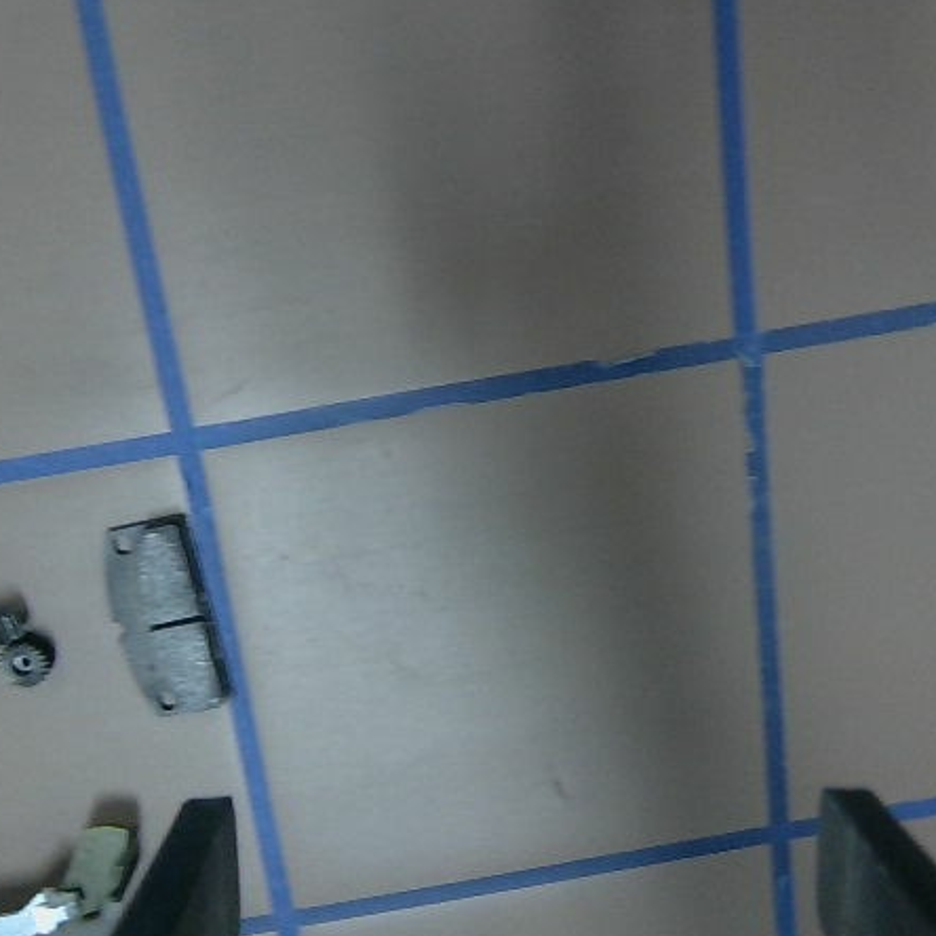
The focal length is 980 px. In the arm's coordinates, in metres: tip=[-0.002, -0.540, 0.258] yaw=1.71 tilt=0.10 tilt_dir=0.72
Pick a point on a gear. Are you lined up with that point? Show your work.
Gear: pixel (30, 656)
Where the gripper would land: (443, 477)
Gap right in the picture ≈ -0.180 m
Gap up in the picture ≈ -0.071 m
Picture right, in the arm's axes = (cos(yaw), sin(yaw)) = (cos(1.71), sin(1.71)) = (-0.139, 0.990)
Picture up, in the arm's axes = (-sin(yaw), cos(yaw)) = (-0.990, -0.139)
Move = gap right × picture right + gap up × picture up = -0.180 × (-0.139, 0.990) + (-0.071) × (-0.990, -0.139) = (0.095, -0.168) m
Goal = tip + move = (-0.002, -0.540) + (0.095, -0.168) = (0.093, -0.708) m
Length of the move = √(0.095² + (-0.168)²) = 0.193 m
Lined up (within 0.02 m)? 0.193 ≥ 0.02, so no
